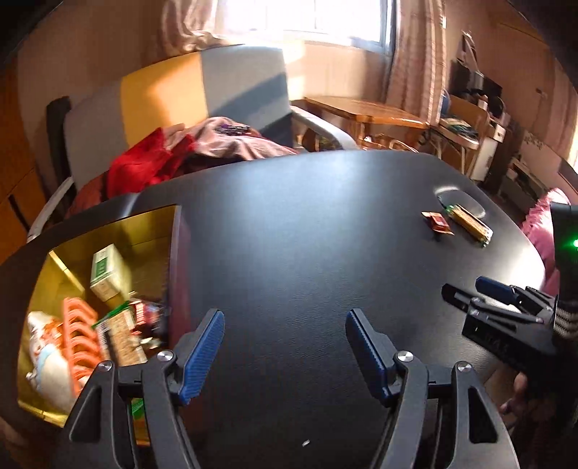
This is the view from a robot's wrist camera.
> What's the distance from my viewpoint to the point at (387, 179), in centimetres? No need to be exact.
Estimated at 42 cm.
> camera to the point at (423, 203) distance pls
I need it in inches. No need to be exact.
The depth is 14 in.
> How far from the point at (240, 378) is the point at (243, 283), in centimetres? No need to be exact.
About 11 cm, straight-line.
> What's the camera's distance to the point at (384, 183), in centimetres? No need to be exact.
The point at (384, 183) sits about 41 cm away.
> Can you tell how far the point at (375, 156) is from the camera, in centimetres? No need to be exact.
Estimated at 50 cm.
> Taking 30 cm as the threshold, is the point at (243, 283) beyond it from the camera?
no
